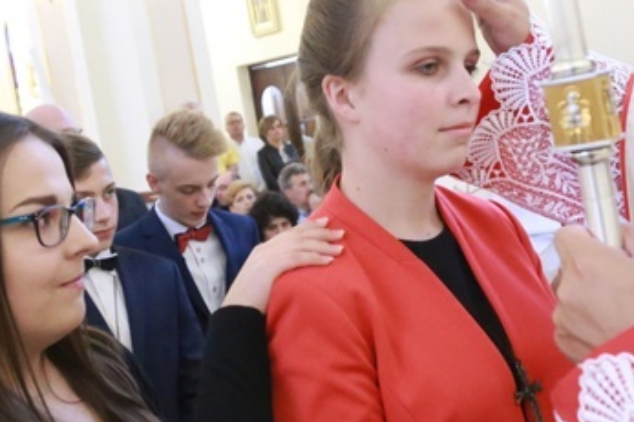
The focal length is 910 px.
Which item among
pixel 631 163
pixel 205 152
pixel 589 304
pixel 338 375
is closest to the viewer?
pixel 589 304

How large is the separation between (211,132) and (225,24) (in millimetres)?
9785

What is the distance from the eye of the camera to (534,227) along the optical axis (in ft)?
10.8

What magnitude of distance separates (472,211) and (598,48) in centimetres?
1047

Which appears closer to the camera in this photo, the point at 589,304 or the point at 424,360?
the point at 589,304

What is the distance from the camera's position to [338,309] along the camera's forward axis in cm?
131

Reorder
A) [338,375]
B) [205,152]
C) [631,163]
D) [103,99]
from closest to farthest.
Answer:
1. [338,375]
2. [631,163]
3. [205,152]
4. [103,99]

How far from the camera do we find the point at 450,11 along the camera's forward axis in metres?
1.48

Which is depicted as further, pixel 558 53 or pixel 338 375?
pixel 338 375

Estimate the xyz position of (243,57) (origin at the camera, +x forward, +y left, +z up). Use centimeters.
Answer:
(1295, 104, 219)

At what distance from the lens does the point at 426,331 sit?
53.1 inches

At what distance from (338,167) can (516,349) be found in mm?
565

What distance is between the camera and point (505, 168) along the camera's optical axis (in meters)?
1.71

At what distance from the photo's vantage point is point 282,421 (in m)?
1.35

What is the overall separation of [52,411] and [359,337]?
1.73 feet

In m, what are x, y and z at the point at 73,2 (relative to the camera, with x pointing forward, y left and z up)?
(7.69, 2.05, 1.76)

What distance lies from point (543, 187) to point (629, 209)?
159 millimetres

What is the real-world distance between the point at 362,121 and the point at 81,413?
67 centimetres

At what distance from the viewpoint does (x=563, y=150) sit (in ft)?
3.16

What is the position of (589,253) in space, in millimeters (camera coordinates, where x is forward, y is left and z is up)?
(972, -291, -45)

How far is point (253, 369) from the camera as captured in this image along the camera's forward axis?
1313 mm

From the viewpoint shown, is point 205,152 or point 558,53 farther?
point 205,152

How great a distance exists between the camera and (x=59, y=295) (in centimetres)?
142
